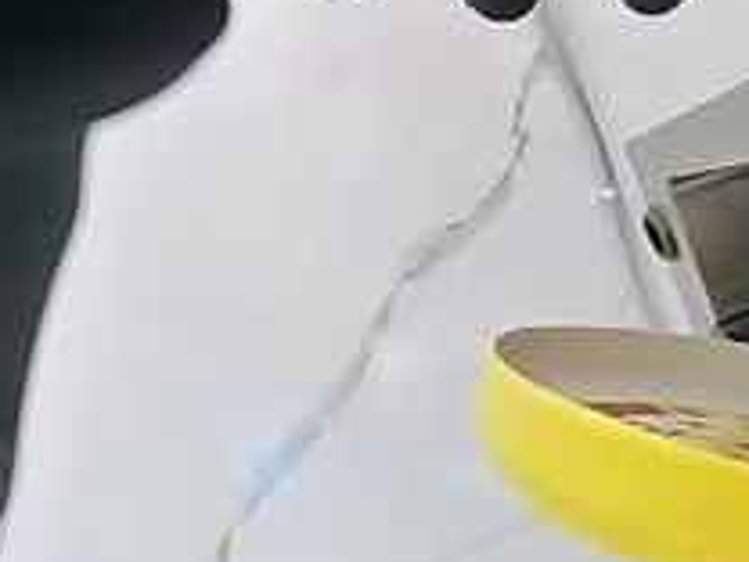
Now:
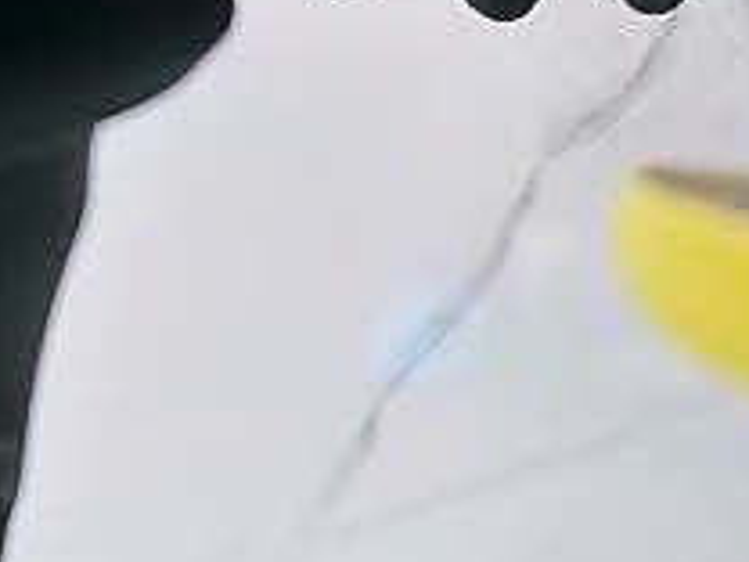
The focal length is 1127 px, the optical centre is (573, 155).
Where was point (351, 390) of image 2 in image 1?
[206, 514]
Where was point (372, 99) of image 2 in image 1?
[233, 229]
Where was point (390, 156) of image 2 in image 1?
[250, 284]
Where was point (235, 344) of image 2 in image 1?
[89, 472]
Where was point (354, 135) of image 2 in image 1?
[214, 263]
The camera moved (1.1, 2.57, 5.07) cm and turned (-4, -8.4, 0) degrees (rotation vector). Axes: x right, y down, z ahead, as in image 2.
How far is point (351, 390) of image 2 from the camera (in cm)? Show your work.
Match in image 1: (206, 514)
Lens distortion: small
Without the rotation = (206, 514) rotated by (4, 8.4, 0) degrees = (387, 418)
Shift in x = 387 - 351 = 36 px
Pixels from centre = 387 - 573 = -186 px
Depth = (focal length · move right - pixels from centre · move ahead) / shift = (1127 · 1.1 - (-186) · 5.07) / 36 = (1239.7 - (-943.02)) / 36 = 2182.72 / 36 = 60.6 cm
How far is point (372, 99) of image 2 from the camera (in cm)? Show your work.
Match in image 1: (233, 229)
Lens distortion: small
Without the rotation = (233, 229) rotated by (4, 8.4, 0) degrees = (407, 149)
Shift in y = 149 - 99 = 50 px
Pixels from centre = 149 - 155 = -6 px
Depth = (focal length · move down - pixels from centre · move ahead) / shift = (1127 · 2.57 - (-6) · 5.07) / 50 = (2896.39 - (-30.42)) / 50 = 2926.81 / 50 = 58.5 cm
